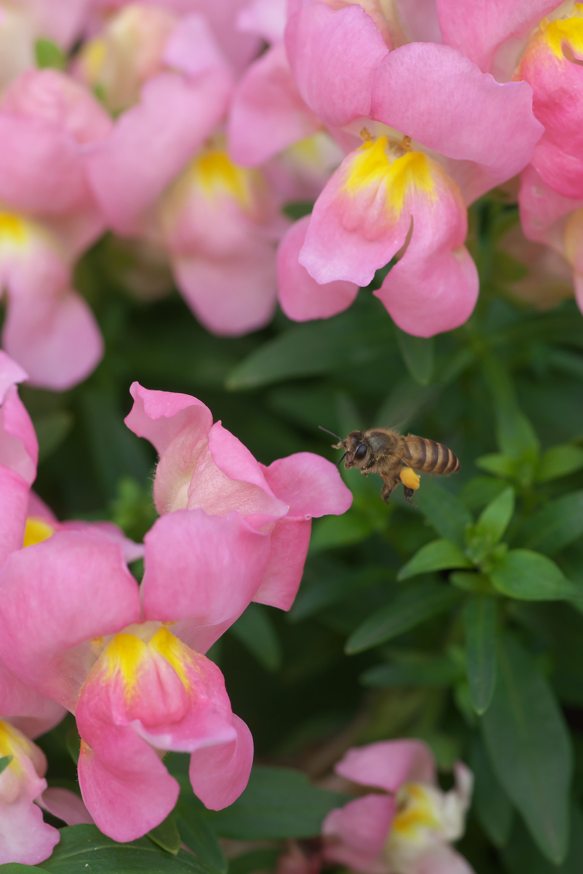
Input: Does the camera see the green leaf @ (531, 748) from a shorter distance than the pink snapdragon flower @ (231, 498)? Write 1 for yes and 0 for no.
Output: 0
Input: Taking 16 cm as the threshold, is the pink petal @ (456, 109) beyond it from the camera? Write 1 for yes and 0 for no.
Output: 0
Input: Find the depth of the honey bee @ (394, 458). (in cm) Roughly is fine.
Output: 14 cm from the camera.
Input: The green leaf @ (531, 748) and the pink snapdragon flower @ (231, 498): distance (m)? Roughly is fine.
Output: Around 0.05 m, point to point.
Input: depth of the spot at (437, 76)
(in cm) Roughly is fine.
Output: Maybe 12 cm.
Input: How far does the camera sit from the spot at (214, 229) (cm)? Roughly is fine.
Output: 18 cm.
